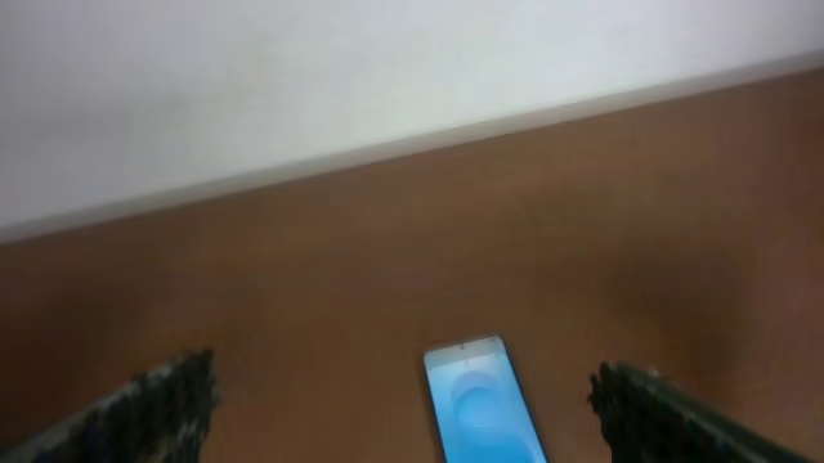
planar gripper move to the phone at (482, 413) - Right 5.7 centimetres / down 21.2 centimetres.
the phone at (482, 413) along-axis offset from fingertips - 17.2 centimetres.
